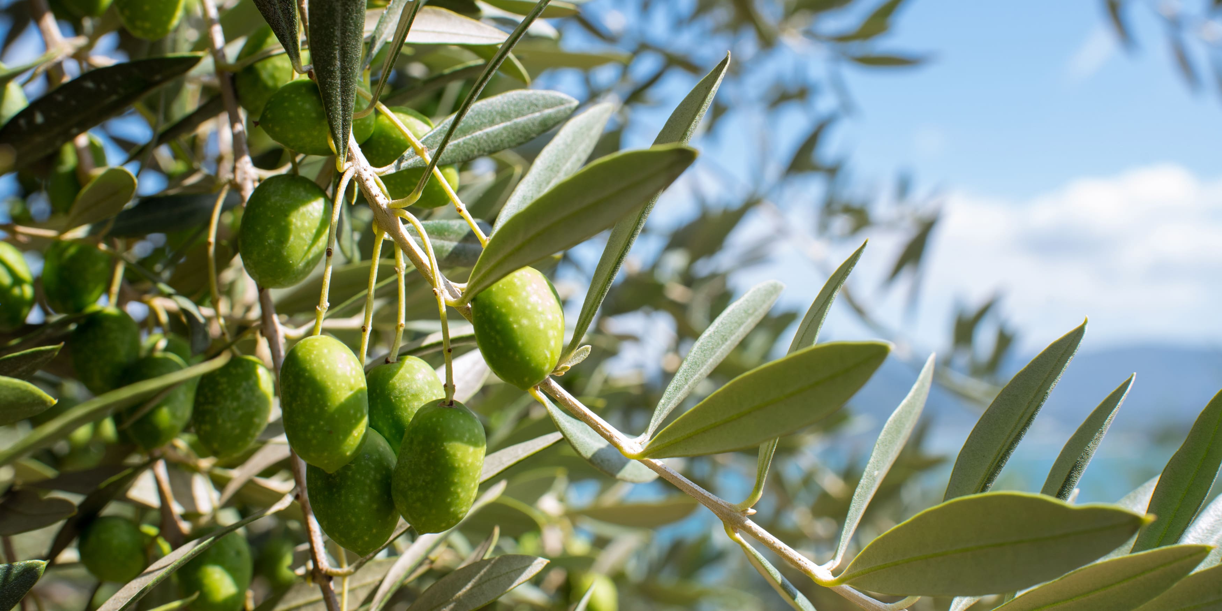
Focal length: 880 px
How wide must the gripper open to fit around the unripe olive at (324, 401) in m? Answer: 0.014 metres
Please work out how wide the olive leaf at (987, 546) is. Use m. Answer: 0.015 metres
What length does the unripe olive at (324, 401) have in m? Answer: 0.023 metres
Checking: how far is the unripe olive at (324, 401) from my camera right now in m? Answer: 0.142 metres
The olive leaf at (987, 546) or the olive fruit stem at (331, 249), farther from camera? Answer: The olive fruit stem
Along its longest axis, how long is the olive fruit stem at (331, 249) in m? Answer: 0.030 metres
